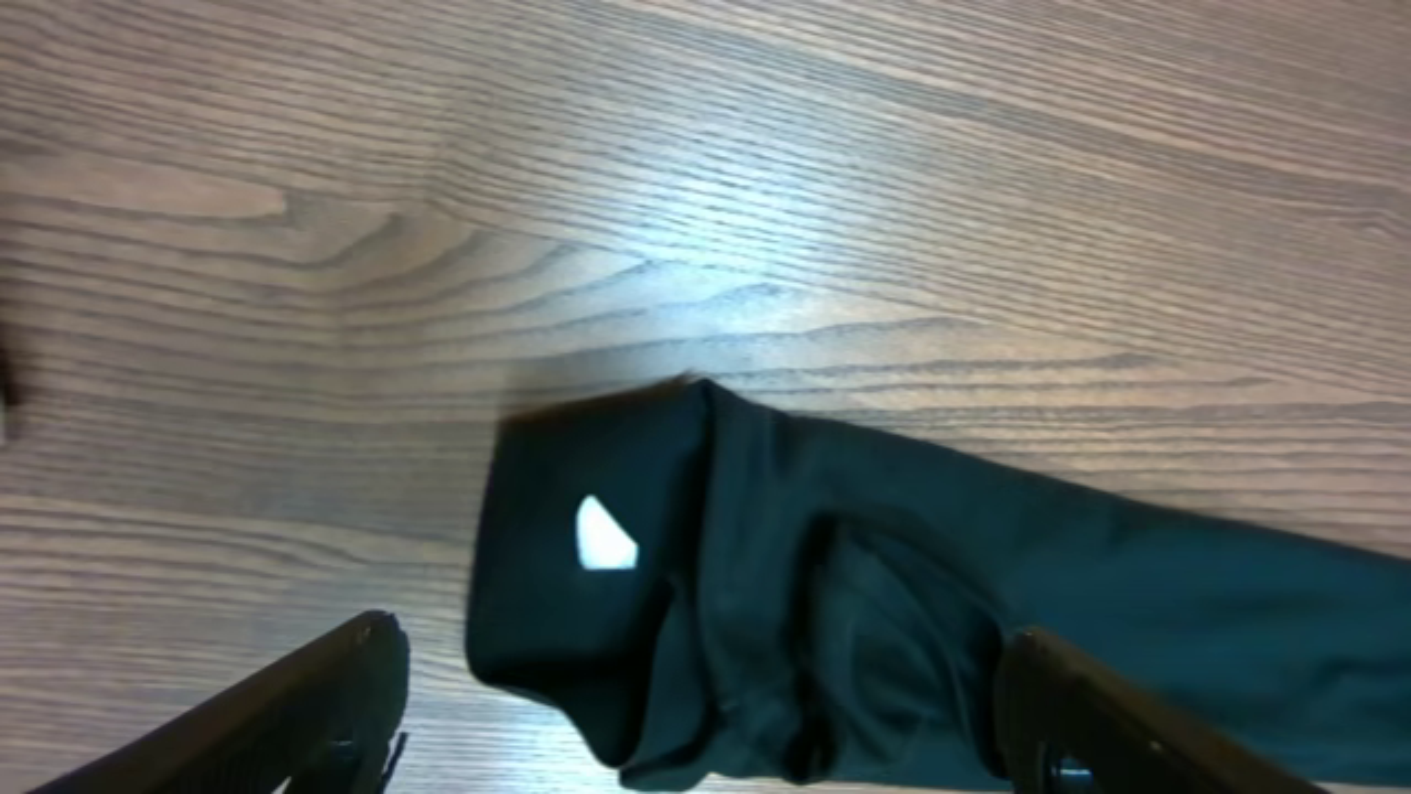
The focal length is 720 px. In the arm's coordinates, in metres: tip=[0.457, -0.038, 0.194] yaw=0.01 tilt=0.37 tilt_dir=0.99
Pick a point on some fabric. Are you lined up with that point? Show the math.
Fabric: pixel (781, 653)
Where the gripper would land: (602, 410)
Error right in the picture ≈ 0.076 m
Error up in the picture ≈ -0.108 m
Picture right, in the arm's axes = (cos(yaw), sin(yaw)) = (cos(0.01), sin(0.01)) = (1.000, 0.010)
Picture up, in the arm's axes = (-sin(yaw), cos(yaw)) = (-0.010, 1.000)
Move = error right × picture right + error up × picture up = 0.076 × (1.000, 0.010) + (-0.108) × (-0.010, 1.000) = (0.077, -0.107) m
New position = tip + move = (0.457, -0.038) + (0.077, -0.107) = (0.534, -0.145) m
Length of the move = √(0.077² + (-0.107)²) = 0.132 m
Lined up (within 0.02 m)? 0.132 ≥ 0.02, so no
